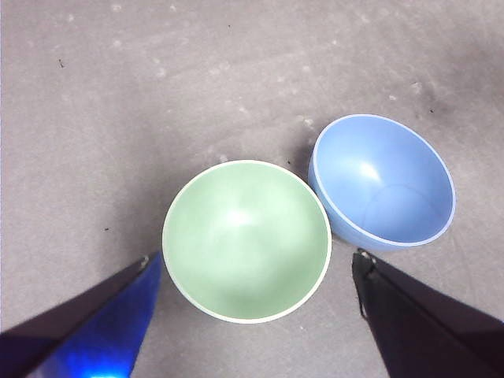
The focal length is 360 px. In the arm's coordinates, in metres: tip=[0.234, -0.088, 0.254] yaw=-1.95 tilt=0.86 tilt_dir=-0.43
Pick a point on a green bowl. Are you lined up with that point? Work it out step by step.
Green bowl: pixel (245, 240)
Going straight down, the gripper lands at: (244, 341)
Error right in the image ≈ -0.001 m
Error up in the image ≈ 0.103 m
Image right, in the arm's axes = (cos(yaw), sin(yaw)) = (cos(-1.95), sin(-1.95)) = (-0.370, -0.929)
Image up, in the arm's axes = (-sin(yaw), cos(yaw)) = (0.929, -0.370)
Move = error right × image right + error up × image up = -0.001 × (-0.370, -0.929) + 0.103 × (0.929, -0.370) = (0.096, -0.037) m
Target = tip + move = (0.234, -0.088) + (0.096, -0.037) = (0.330, -0.125) m
Length of the move = √(0.096² + (-0.037)²) = 0.103 m
Lined up (within 0.02 m)? 0.103 ≥ 0.02, so no
